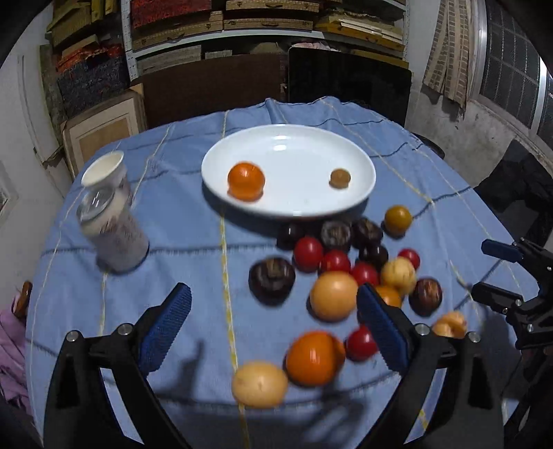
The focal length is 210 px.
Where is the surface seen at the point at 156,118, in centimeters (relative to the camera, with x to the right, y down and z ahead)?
(-69.3, -64.7, 100.0)

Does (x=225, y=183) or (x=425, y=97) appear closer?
(x=225, y=183)

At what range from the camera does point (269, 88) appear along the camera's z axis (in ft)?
3.555

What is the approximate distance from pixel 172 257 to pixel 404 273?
24.4cm

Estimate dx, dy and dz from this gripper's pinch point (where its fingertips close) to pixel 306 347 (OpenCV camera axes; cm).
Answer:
(2.3, 5.0, 0.2)

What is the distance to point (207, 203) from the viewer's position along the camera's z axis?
0.278 meters

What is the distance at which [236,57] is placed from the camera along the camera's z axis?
90.6cm

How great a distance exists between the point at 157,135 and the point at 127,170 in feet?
0.534

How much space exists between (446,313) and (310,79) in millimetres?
1296

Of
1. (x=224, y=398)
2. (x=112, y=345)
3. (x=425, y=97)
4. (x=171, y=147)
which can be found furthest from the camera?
(x=425, y=97)

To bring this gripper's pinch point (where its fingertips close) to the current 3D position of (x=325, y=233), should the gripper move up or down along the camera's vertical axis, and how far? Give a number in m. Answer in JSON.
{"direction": "up", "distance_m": 0.028}

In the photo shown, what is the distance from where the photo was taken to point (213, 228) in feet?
0.819

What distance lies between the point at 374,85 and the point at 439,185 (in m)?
1.231

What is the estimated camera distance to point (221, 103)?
1076 mm

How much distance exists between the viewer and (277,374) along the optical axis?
128mm

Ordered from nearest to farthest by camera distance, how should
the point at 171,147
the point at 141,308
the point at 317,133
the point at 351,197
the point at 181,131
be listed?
the point at 141,308 < the point at 351,197 < the point at 317,133 < the point at 171,147 < the point at 181,131

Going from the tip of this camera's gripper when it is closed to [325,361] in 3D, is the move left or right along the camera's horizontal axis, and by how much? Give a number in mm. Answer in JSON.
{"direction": "right", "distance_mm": 37}

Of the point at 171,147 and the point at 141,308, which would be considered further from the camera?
the point at 171,147

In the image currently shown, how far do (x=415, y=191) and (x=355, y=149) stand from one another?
12.6 cm

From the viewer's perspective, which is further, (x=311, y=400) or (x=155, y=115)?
(x=155, y=115)

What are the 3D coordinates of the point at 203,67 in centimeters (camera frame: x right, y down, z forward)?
(-39.3, -90.6, 89.9)

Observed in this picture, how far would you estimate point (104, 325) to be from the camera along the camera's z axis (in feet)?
0.522

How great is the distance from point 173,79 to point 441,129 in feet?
5.962

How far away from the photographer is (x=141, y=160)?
0.377m

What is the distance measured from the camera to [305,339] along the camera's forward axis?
0.138 metres

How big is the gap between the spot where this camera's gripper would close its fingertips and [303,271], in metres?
0.090

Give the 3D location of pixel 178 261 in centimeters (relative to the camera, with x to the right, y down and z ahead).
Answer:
(-10.6, 3.8, 22.0)
